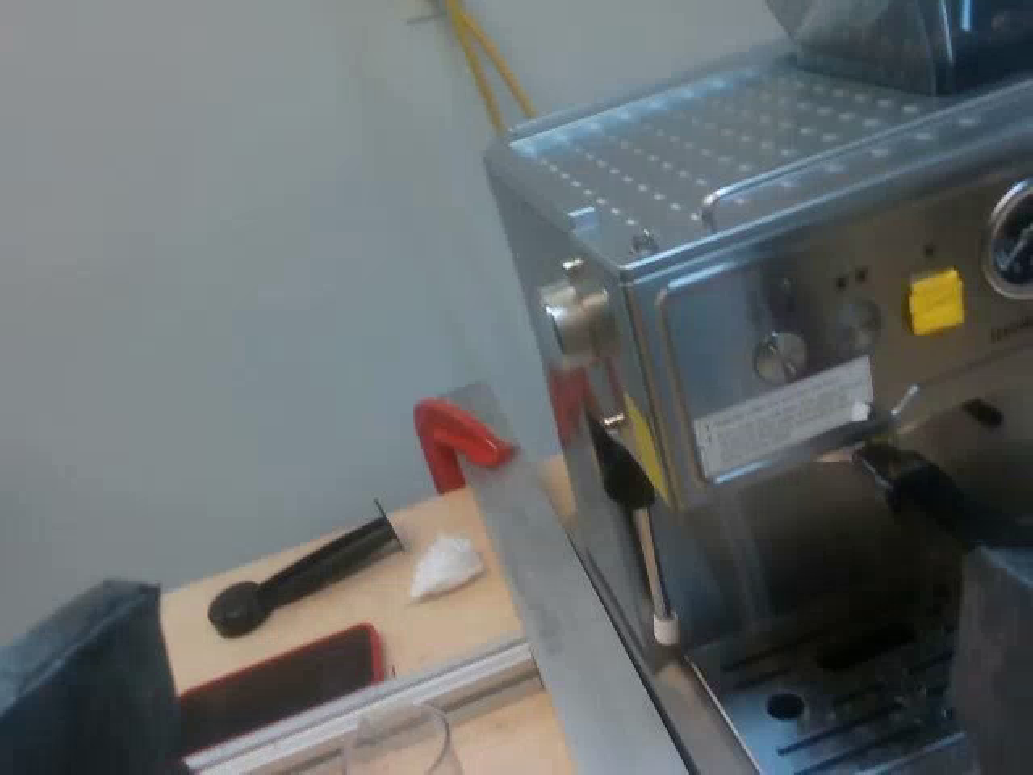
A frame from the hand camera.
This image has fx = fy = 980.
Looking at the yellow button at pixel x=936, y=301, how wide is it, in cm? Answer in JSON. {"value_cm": 2.1}
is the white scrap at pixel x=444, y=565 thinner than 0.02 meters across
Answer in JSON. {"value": false}
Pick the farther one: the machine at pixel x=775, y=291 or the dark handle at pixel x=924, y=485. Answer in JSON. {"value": "dark handle"}
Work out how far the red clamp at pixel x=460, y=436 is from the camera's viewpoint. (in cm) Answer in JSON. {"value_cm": 80.5}
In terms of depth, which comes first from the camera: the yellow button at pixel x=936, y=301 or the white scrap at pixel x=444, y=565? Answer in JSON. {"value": "yellow button"}
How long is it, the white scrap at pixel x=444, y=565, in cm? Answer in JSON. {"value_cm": 5.3}
